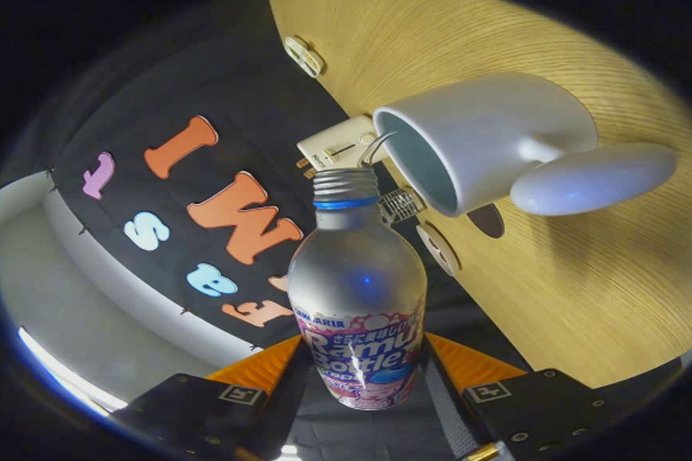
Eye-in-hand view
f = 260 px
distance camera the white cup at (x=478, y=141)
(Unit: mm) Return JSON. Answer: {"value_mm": 90}
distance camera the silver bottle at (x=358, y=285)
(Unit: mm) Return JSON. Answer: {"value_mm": 99}
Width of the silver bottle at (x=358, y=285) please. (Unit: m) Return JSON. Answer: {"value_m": 0.060}
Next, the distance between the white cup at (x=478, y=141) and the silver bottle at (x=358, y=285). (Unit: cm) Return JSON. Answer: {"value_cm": 8.3}
